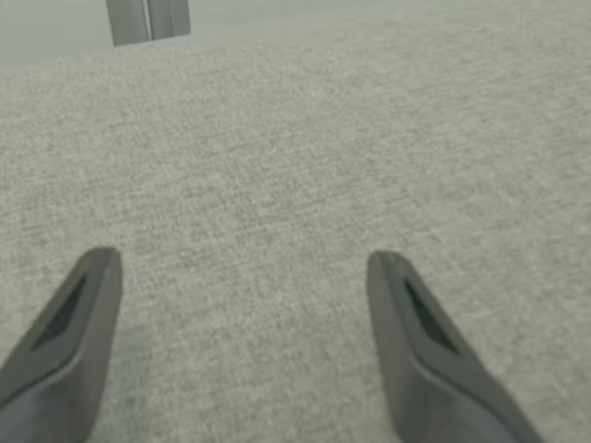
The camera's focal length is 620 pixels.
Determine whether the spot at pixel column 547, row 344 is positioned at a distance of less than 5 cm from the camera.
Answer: No.
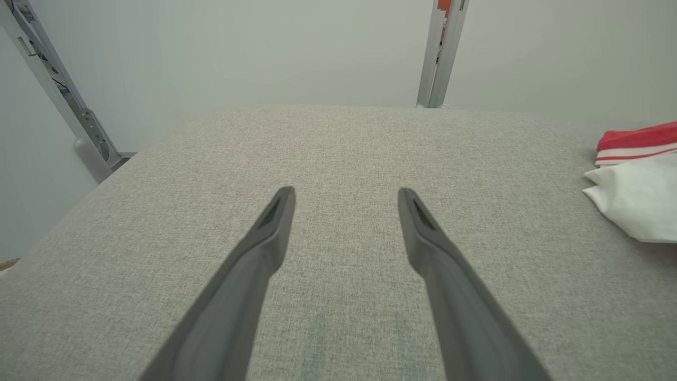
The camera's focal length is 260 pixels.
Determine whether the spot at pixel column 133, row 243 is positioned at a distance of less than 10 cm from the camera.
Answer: No.
